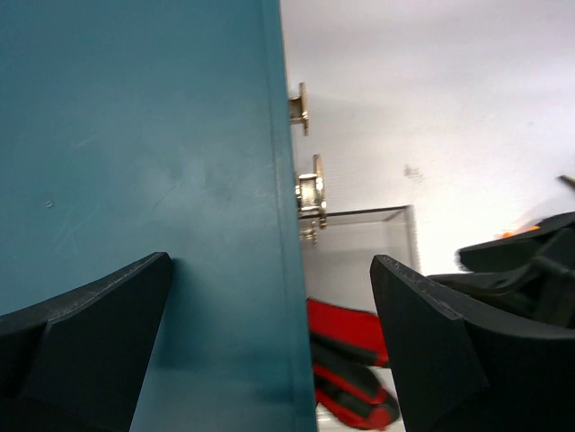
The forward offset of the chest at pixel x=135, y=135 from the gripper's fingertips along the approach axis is 5.0 cm.
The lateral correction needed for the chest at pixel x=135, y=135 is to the left.
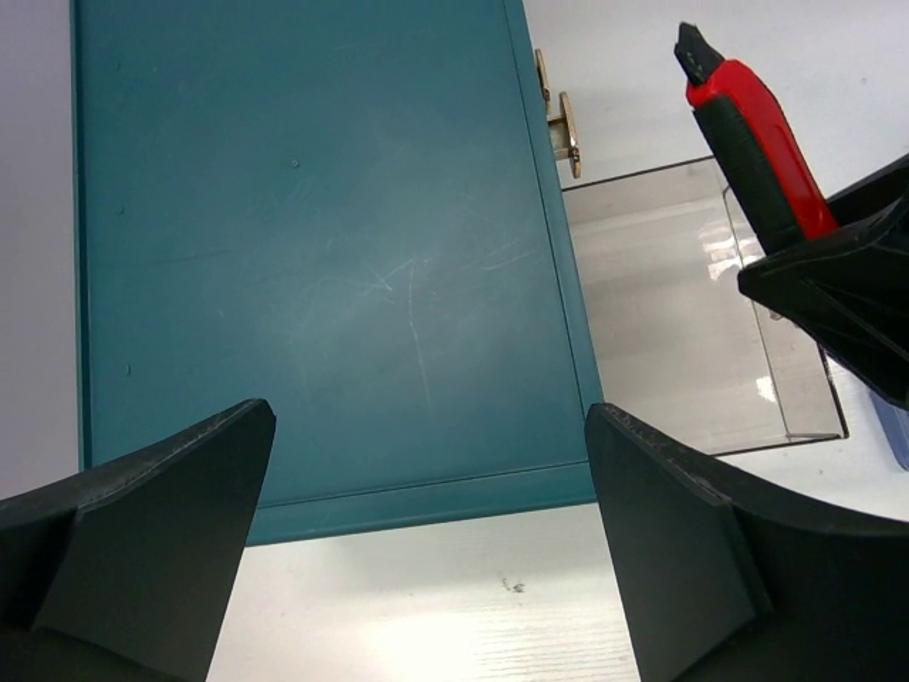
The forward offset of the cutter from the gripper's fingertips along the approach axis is 10.2 cm.
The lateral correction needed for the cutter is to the right.
